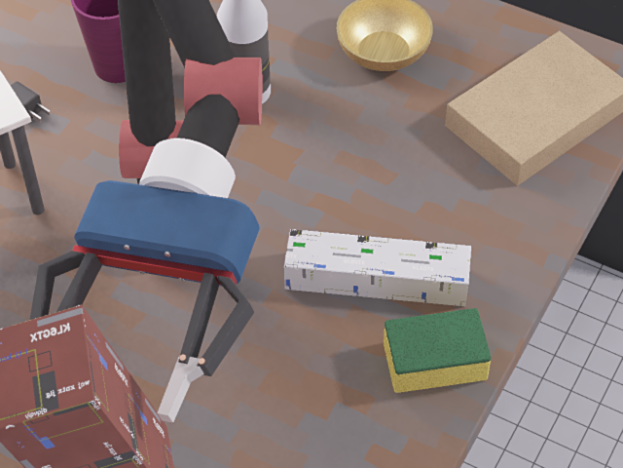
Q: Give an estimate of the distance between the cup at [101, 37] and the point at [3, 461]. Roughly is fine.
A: 47 centimetres.
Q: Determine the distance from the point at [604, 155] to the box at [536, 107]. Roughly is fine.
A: 9 centimetres.
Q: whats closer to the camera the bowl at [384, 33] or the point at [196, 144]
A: The point at [196, 144].
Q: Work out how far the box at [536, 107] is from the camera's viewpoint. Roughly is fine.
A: 152 centimetres.
